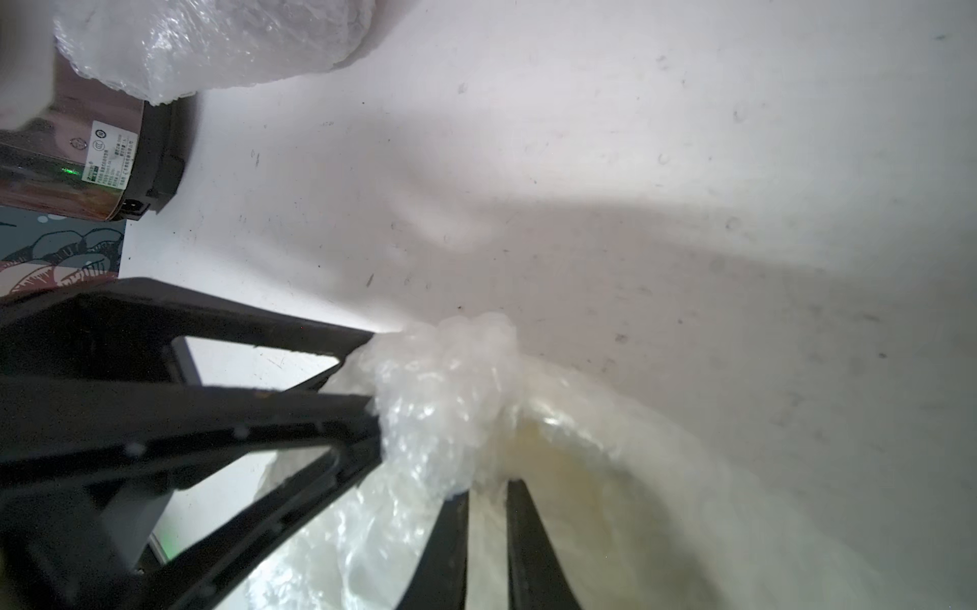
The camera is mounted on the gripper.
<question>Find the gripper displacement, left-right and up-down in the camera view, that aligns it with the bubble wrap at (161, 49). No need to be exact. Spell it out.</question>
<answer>Sixteen centimetres to the left; twelve centimetres up</answer>
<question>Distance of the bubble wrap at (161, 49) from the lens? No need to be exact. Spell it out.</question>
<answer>Sixteen centimetres</answer>
